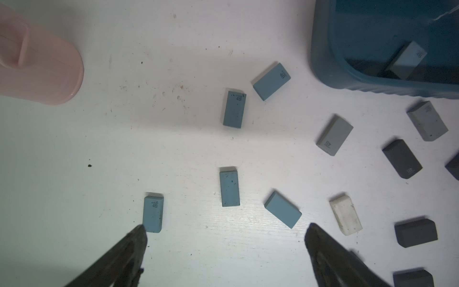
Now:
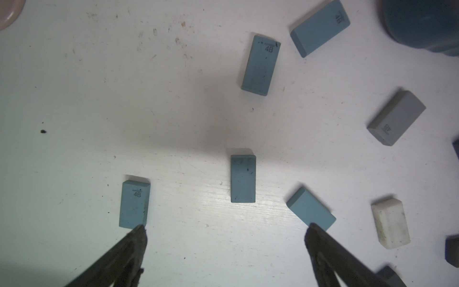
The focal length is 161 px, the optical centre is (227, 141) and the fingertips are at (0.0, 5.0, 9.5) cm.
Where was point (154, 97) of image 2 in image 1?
[164, 136]
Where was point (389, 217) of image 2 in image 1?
[342, 209]
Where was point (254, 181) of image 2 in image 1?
[238, 190]
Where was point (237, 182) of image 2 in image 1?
[225, 191]
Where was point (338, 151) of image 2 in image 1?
[297, 162]
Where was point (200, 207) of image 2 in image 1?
[200, 213]
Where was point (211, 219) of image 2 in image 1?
[209, 221]
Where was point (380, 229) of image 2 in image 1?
[338, 220]
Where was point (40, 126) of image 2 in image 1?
[87, 162]
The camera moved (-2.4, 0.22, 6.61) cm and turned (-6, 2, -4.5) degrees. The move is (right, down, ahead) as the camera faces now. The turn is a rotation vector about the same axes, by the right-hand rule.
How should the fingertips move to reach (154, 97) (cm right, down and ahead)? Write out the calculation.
In image 1: (164, 136)
Lens distortion: small, but non-square pixels can throw off triangulation
Depth ≈ 15.6 cm
Right of the camera ≈ -7.1 cm
Down from the camera ≈ -4.0 cm
From the fingertips = (right, down, depth) - fingertips = (-7.1, -4.0, 15.6) - (0.0, 5.0, 9.5) = (-7.1, -9.0, 6.1) cm
Between the fingers? no
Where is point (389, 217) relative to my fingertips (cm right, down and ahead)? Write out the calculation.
In image 1: (342, 209)
Lens distortion: small
With the camera's turn undone = (342, 209) rotated by (6, -2, 4.5) degrees = (325, 197)
Parallax in x = 325 - 389 = -64 px
Pixels from centre = 325 - 227 = 98 px
Depth = (focal length * move right - pixels from centre * move ahead) / parallax = (161 * (-2.4) - 98 * 6.61) / (-64) = (-386.4 - 647.78) / (-64) = -1034.18 / (-64) = 16.2 cm
Right of the camera ≈ 16.4 cm
Down from the camera ≈ 7.2 cm
From the fingertips = (right, down, depth) - fingertips = (16.4, 7.2, 16.2) - (0.0, 5.0, 9.5) = (16.4, 2.2, 6.7) cm
Between the fingers? no
